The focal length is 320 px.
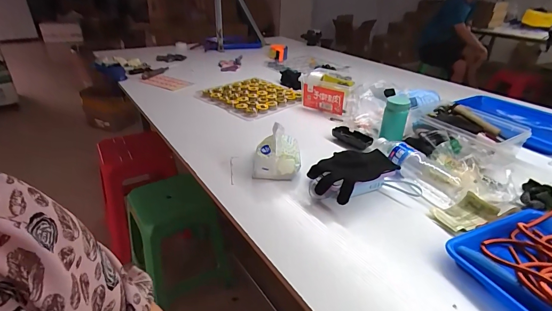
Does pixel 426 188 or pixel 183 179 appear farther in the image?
pixel 183 179

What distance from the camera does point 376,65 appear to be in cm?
173.4

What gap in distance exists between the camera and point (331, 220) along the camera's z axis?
59.2 centimetres

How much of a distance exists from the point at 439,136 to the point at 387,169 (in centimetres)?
23.0

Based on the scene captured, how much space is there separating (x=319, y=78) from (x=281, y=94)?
6.43 inches

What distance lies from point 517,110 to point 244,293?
117.1 centimetres

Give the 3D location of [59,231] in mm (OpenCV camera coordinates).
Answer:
(-144, 50, 209)

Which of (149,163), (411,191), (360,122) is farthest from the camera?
(149,163)

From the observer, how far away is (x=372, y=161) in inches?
25.41

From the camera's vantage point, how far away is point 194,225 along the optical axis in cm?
111.7

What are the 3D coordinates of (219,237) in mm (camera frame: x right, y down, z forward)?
(-201, 292, 1124)

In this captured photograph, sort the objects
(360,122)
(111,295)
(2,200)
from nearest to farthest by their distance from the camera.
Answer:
1. (2,200)
2. (111,295)
3. (360,122)

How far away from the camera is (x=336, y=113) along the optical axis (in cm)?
103.6

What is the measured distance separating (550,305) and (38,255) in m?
0.569

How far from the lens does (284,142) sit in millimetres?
724

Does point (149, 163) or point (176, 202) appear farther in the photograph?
point (149, 163)

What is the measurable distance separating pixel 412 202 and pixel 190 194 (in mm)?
753

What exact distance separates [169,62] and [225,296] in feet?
3.467

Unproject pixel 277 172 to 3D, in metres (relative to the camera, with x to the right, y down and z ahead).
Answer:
(0.004, 0.036, 0.678)

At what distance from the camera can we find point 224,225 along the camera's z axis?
3.610 ft

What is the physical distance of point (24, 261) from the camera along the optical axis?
177mm

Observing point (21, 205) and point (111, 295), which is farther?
point (111, 295)

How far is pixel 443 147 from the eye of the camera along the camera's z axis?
2.213 feet
